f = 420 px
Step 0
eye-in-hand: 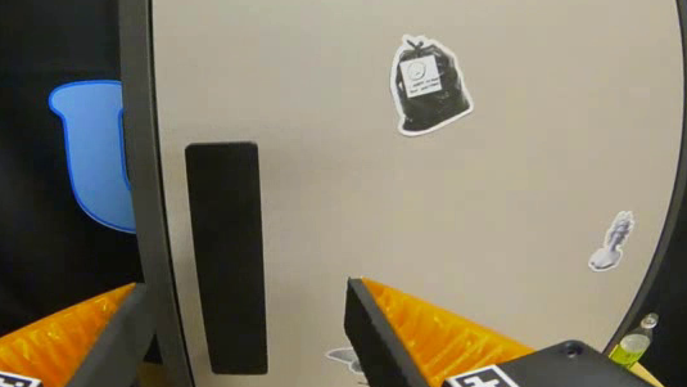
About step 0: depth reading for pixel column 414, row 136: 7.8 inches.
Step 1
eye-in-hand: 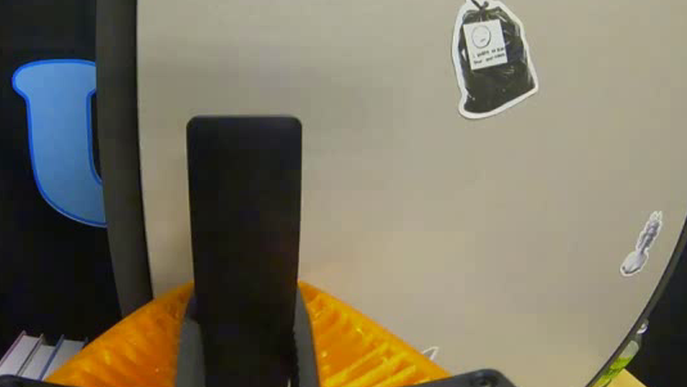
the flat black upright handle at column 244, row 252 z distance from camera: 4.5 inches.
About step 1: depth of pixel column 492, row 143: 6.5 inches.
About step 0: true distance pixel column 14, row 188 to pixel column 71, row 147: 5.4 inches.
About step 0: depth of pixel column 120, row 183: 22.7 inches.
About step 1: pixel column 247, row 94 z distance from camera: 5.3 inches.
